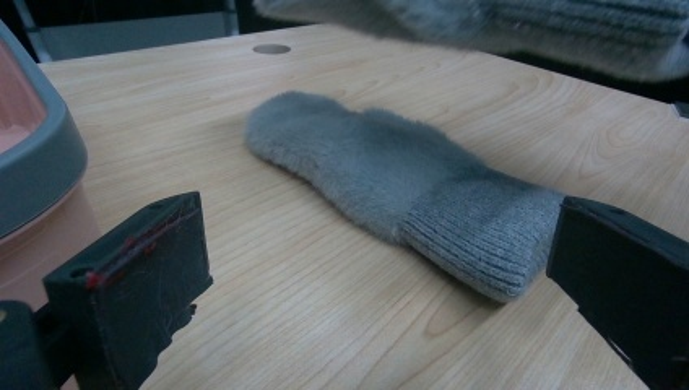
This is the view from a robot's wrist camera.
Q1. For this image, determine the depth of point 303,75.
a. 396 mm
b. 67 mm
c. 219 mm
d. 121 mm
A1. a.

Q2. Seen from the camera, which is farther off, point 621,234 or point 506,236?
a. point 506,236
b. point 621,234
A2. a.

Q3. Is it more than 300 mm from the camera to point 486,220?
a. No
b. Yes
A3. a.

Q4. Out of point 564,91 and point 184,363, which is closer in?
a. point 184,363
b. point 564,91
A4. a.

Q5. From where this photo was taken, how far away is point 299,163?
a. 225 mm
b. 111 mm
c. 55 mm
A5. a.

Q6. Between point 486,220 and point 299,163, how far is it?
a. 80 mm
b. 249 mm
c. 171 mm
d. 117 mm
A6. d.

